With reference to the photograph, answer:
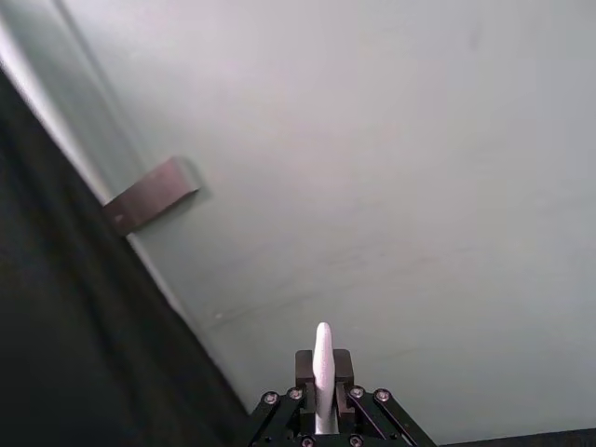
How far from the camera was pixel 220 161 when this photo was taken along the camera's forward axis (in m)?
0.784

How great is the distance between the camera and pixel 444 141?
2.062 ft

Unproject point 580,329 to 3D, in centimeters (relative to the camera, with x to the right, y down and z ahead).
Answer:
(51.0, 18.9, 65.4)

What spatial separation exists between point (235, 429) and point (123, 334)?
38.0 cm

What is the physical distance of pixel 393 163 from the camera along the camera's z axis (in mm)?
669

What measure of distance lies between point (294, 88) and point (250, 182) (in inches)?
8.33

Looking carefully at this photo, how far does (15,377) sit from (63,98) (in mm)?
622

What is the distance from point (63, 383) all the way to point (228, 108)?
688 mm

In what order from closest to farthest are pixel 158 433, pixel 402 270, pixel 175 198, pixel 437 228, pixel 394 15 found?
pixel 394 15
pixel 437 228
pixel 402 270
pixel 175 198
pixel 158 433

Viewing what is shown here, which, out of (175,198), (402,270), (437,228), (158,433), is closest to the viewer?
(437,228)

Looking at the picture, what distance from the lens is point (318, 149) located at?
2.316 ft

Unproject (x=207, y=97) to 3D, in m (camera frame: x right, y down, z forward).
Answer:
(-0.183, -0.259, 0.745)

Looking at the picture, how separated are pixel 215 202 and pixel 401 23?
0.504 metres

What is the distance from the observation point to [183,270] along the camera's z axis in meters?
0.919

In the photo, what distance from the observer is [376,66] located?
0.625 meters

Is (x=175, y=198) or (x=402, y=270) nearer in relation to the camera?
(x=402, y=270)

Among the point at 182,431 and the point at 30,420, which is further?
the point at 182,431

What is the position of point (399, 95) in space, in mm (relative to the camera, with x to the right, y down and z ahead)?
(177, -222, 628)

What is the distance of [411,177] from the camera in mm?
667

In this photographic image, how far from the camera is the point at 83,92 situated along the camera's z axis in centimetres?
83.9

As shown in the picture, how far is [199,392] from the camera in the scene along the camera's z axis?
93.5 centimetres

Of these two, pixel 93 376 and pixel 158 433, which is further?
pixel 158 433

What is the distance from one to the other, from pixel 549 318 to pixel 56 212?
3.443ft
